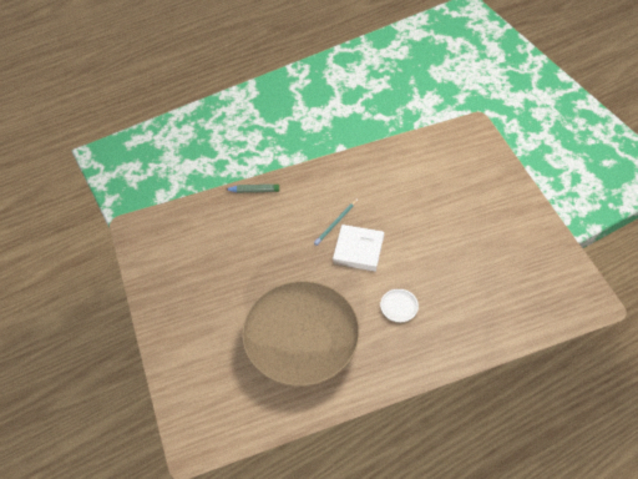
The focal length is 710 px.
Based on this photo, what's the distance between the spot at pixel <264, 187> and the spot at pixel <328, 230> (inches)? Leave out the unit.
5

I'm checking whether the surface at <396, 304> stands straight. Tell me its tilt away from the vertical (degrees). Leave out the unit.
90

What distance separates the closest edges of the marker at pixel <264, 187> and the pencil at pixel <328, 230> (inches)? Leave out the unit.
4

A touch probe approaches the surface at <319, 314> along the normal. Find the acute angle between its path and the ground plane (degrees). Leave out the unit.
65

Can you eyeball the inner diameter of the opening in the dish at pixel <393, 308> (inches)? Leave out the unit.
2

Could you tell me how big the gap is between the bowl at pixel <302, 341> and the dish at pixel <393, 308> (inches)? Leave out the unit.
2

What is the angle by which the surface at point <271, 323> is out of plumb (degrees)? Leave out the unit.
62

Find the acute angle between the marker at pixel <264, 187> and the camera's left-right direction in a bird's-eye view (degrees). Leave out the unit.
1

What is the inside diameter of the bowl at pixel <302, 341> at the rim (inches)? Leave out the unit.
6

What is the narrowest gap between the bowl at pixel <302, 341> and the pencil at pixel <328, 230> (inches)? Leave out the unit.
4

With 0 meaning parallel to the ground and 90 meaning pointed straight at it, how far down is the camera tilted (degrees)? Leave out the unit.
54

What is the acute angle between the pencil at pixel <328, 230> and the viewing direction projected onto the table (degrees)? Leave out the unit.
40

